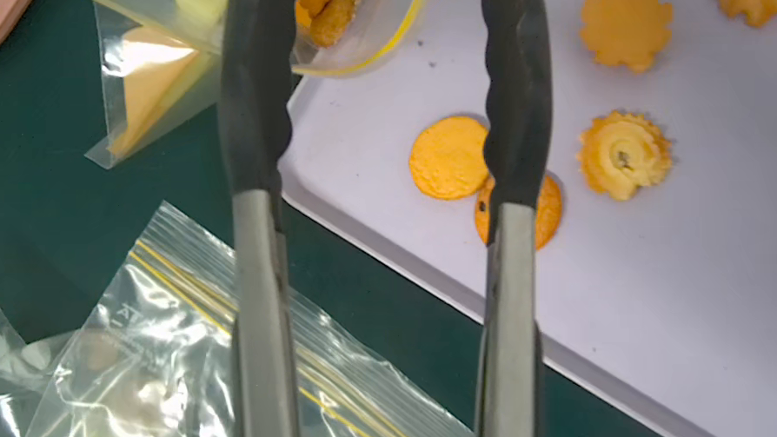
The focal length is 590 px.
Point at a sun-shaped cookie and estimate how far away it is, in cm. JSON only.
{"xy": [623, 16], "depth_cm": 29.0}
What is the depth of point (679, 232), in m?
0.270
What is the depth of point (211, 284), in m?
0.270
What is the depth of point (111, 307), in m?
0.278
